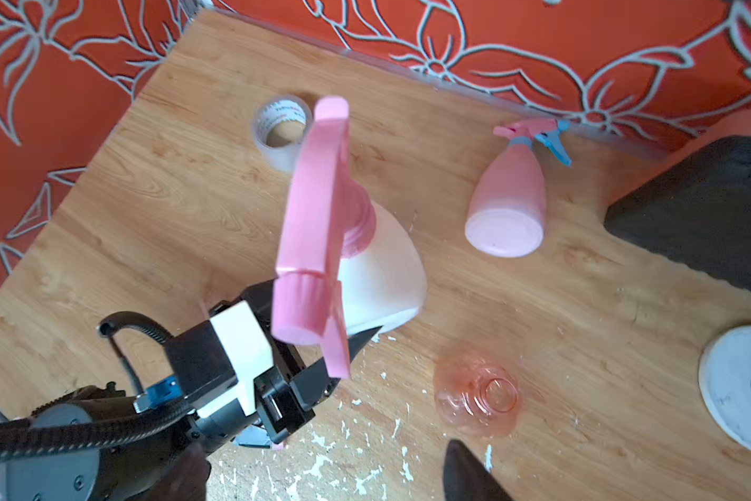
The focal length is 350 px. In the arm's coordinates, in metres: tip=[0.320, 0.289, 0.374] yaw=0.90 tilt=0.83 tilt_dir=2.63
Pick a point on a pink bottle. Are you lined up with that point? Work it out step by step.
Pink bottle: pixel (507, 197)
Spot straight below the gripper: (377, 413)
Offset right in the image: about 0.155 m
Offset up in the image: about 0.212 m
Image right, in the arm's axes = (cos(yaw), sin(yaw)) = (cos(0.90), sin(0.90)) = (0.622, 0.783)
Image up, in the arm's axes = (-sin(yaw), cos(yaw)) = (-0.783, 0.622)
Move = offset right * image right + offset up * image up = 0.155 * (0.622, 0.783) + 0.212 * (-0.783, 0.622) = (-0.070, 0.253) m
New position = tip + move = (0.320, 0.289) + (-0.070, 0.253) = (0.250, 0.542) m
Distance to move = sqrt((-0.070)^2 + 0.253^2) = 0.263 m
Lined up (within 0.02 m)? 0.263 >= 0.02, so no
